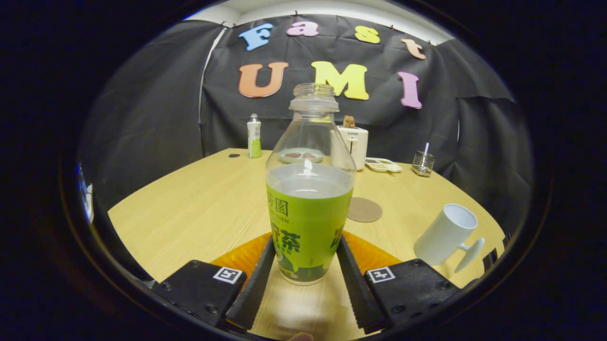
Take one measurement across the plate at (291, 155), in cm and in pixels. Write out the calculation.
Actual size ≈ 2.6 cm
Edge pixels: (279, 156), (323, 154)
Apparent size = √((323 - 279)² + (156 - 154)²) = 44 px
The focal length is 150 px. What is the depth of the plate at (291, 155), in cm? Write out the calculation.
Distance = focal length · actual size / apparent size = 150 · 2.6 / 44 = 8.9 cm
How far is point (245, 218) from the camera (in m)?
0.243
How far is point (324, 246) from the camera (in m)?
0.099
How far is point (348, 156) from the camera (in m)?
0.094
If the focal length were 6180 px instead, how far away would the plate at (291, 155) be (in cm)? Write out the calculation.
Distance = focal length · actual size / apparent size = 6180 · 2.6 / 44 = 365.2 cm
